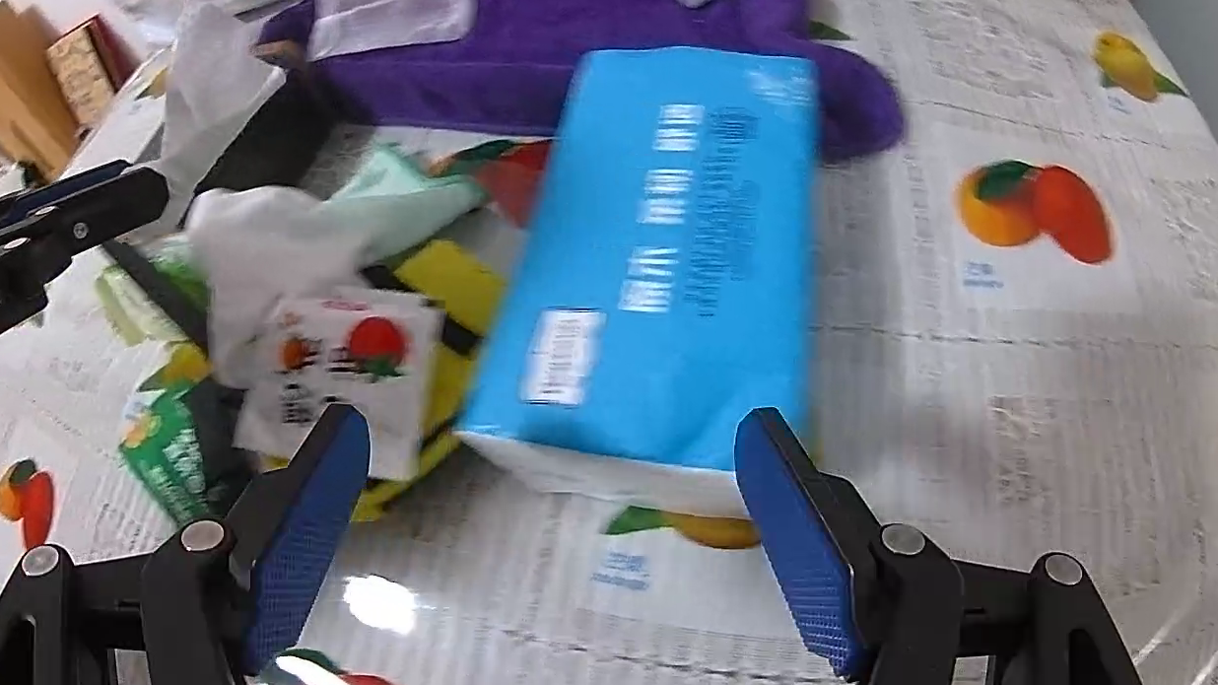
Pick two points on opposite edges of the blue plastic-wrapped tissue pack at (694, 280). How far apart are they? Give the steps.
Actual size ≈ 8.5 cm
Opposite edges: (517, 258), (814, 295)
Size in pixels = √((814 − 517)² + (295 − 258)²) = 299 px
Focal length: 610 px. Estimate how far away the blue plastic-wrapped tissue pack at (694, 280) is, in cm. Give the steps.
Distance = focal length × actual size ÷ size in pixels = 610 × 8.5 ÷ 299 = 17.3 cm
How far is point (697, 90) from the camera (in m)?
0.198
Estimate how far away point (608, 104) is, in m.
0.207
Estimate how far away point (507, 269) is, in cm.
25.2
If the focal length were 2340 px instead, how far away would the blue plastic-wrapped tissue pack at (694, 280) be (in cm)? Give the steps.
Distance = focal length × actual size ÷ size in pixels = 2340 × 8.5 ÷ 299 = 66.5 cm
